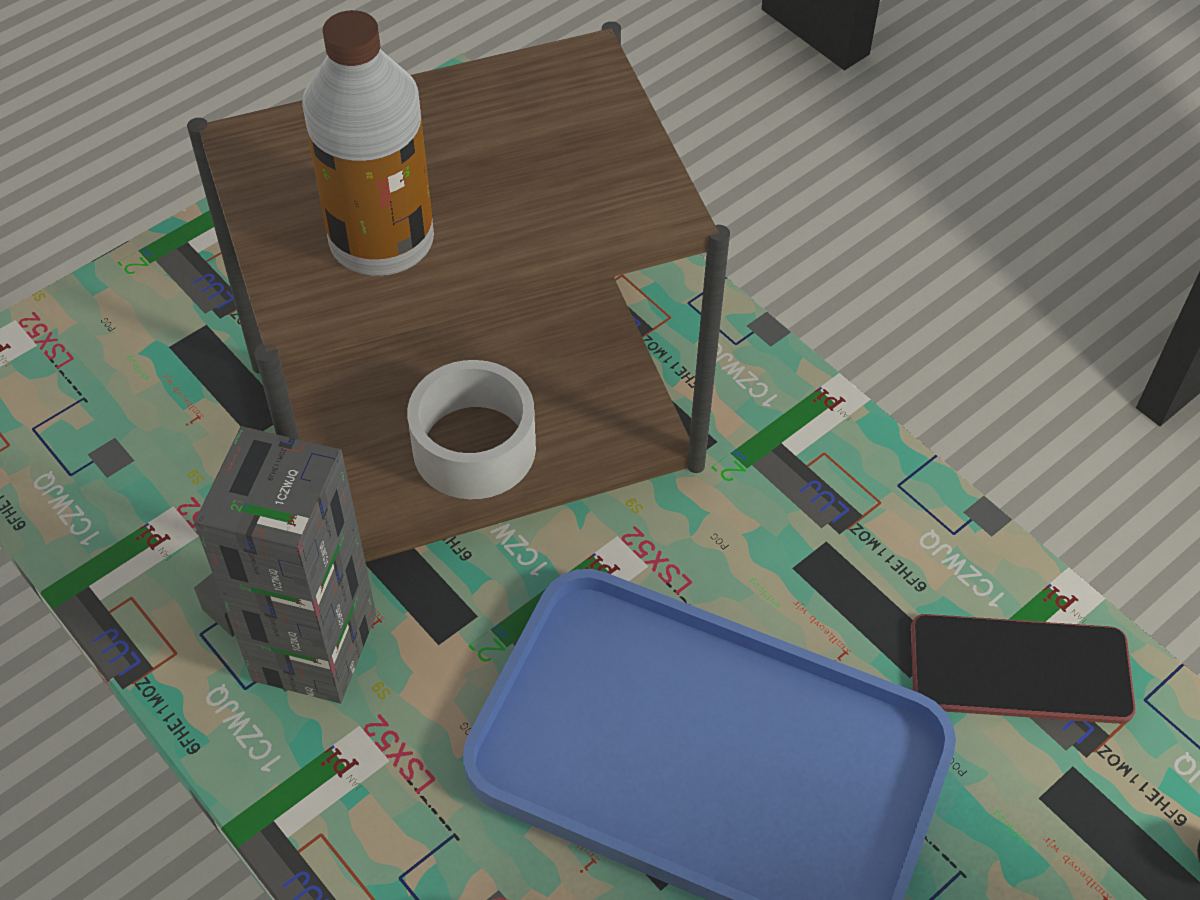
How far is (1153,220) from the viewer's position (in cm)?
238.1

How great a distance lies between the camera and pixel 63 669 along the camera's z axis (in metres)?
1.96

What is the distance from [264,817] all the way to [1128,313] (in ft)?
5.21

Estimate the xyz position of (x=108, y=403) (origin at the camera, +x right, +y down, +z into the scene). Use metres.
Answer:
(-0.381, -0.036, 1.279)

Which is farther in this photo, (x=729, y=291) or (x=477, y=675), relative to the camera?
(x=729, y=291)

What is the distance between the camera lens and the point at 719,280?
106.3 centimetres

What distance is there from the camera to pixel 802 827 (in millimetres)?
1084

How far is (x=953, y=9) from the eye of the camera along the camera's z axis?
2636mm

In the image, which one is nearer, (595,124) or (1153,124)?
(595,124)

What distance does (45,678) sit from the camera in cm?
195.1

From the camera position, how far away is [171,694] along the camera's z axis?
1138mm

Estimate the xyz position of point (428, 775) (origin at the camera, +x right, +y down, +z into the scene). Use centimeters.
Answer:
(-11.5, 21.8, 110.6)

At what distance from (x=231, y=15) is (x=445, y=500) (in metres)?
1.65

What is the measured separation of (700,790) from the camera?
109.8cm

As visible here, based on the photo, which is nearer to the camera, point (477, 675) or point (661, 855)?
point (661, 855)

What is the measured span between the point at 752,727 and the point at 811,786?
5.7 cm

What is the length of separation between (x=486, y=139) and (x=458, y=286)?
0.414 ft
